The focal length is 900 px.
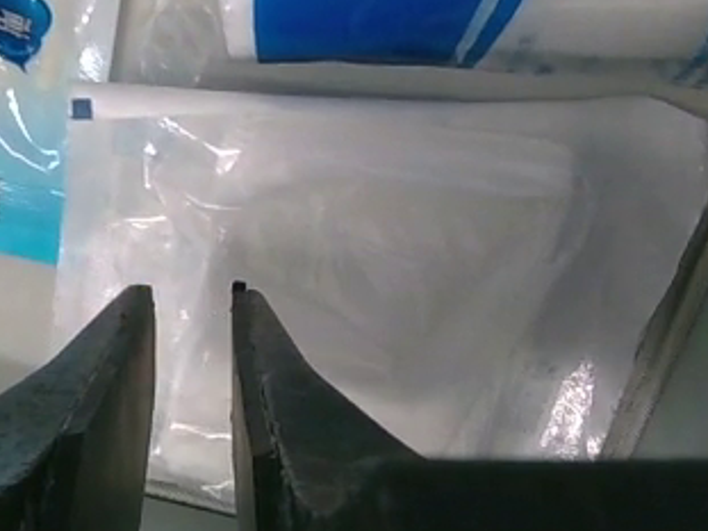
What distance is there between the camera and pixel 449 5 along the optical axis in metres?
0.13

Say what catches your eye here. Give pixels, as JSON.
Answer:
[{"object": "clear plastic bag", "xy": [388, 270]}]

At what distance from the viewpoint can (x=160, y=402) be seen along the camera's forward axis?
0.18 metres

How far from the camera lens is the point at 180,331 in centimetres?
17.1

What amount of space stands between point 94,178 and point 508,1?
0.254ft

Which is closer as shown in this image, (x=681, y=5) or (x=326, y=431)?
(x=326, y=431)

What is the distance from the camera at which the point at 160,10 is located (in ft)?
0.48

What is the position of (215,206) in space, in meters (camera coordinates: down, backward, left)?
(-0.011, -0.159, 0.025)

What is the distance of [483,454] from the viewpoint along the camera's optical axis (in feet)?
0.62

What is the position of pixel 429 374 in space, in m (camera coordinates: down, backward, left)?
(0.021, -0.178, -0.014)

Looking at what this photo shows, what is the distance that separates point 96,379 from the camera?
99mm

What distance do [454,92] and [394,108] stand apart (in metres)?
0.01

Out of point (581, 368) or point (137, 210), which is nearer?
point (137, 210)

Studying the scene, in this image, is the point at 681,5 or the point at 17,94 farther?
the point at 17,94

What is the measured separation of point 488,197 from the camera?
0.524 feet

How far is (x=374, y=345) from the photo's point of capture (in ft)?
0.57

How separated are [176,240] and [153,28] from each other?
0.04 meters

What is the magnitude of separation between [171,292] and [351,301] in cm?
3.4
